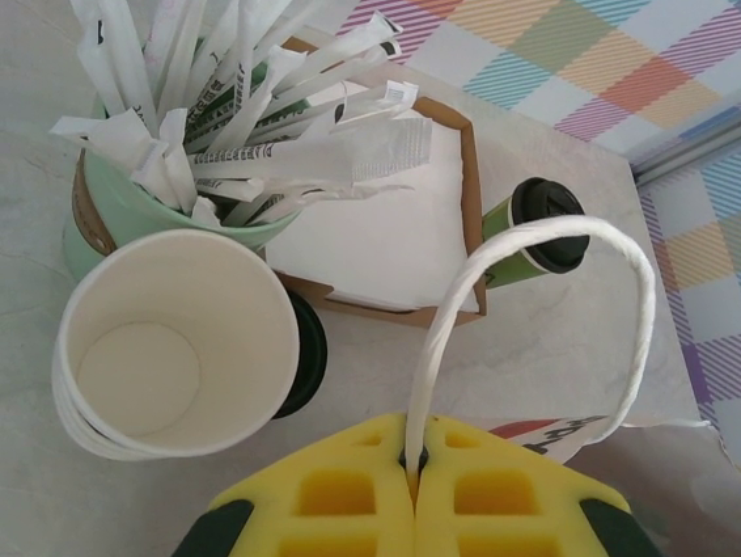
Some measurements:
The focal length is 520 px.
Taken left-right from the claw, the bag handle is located 11 millimeters right.
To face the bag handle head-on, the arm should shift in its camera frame up.
